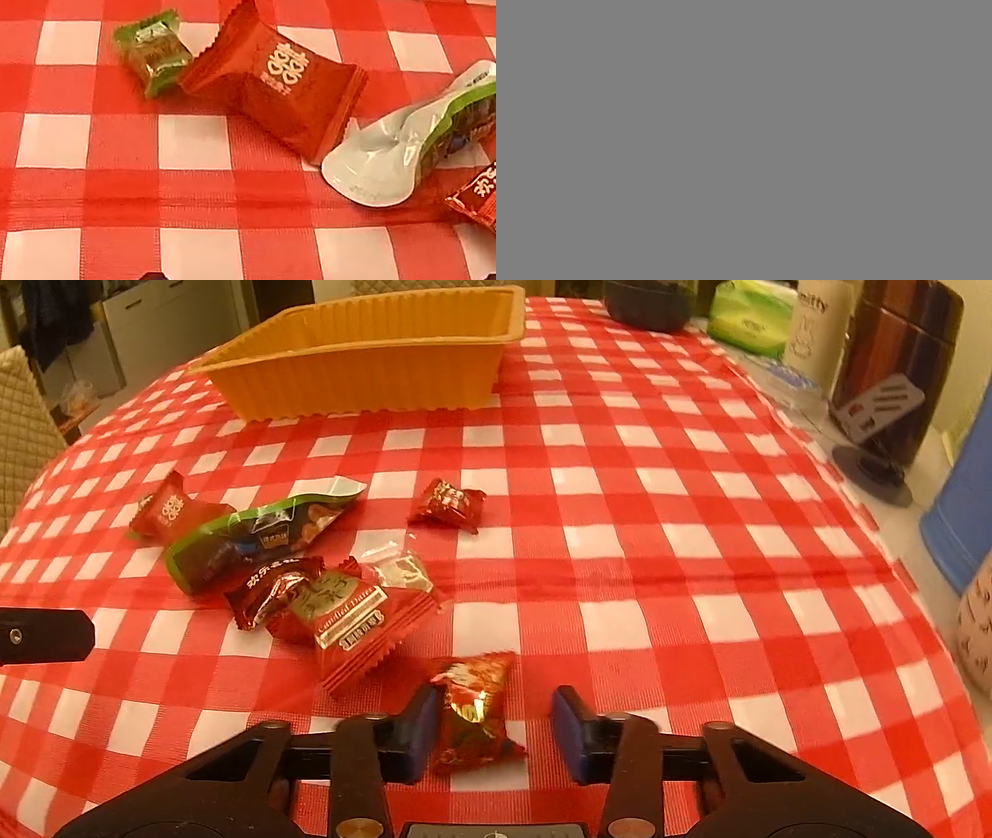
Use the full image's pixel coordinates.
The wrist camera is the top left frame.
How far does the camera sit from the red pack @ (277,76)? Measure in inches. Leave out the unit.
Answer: 9.5
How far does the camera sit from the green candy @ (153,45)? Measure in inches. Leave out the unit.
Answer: 10.0
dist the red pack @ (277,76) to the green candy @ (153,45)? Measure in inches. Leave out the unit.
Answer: 2.2
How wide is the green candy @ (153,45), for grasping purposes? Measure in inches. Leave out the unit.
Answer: 1.0
